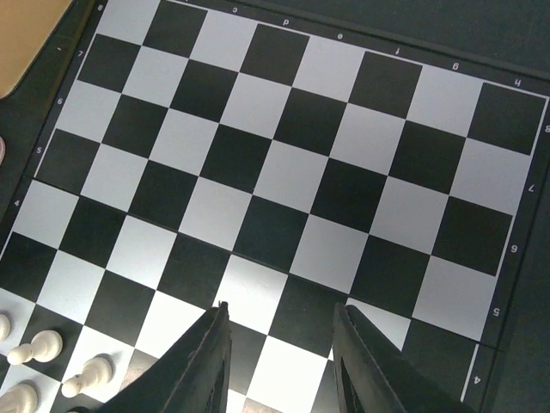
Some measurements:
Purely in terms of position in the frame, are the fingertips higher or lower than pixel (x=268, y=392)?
higher
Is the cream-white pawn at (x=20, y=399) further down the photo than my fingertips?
yes
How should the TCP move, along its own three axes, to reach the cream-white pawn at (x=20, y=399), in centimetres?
13.1 centimetres left; 9.0 centimetres down; 3.6 centimetres forward
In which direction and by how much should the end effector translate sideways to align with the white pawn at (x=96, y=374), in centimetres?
9.1 centimetres left
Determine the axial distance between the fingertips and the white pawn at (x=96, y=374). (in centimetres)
~4.0 centimetres
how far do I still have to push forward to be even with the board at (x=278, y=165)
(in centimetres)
~9.9 centimetres
